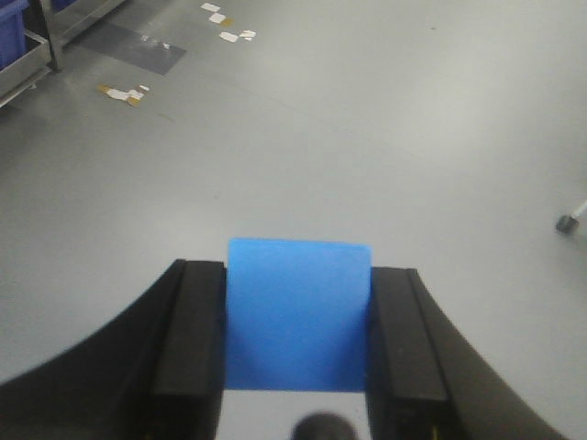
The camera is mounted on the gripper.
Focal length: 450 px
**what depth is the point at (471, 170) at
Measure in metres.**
1.320 metres

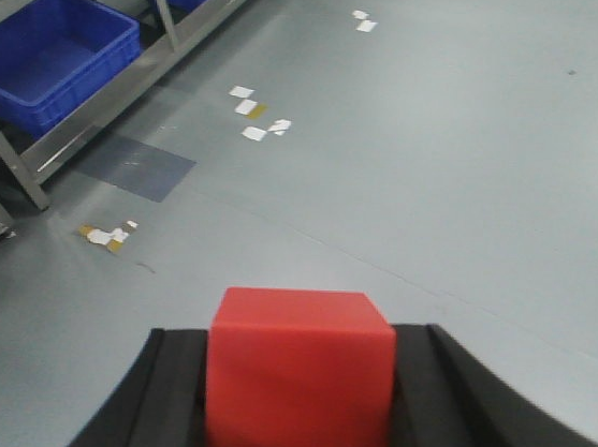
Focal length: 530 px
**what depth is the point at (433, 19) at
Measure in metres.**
1.979 metres

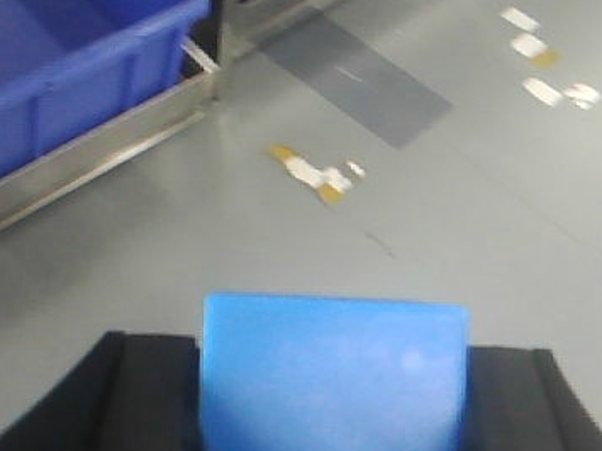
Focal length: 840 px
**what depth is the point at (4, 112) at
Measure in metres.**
1.043 metres

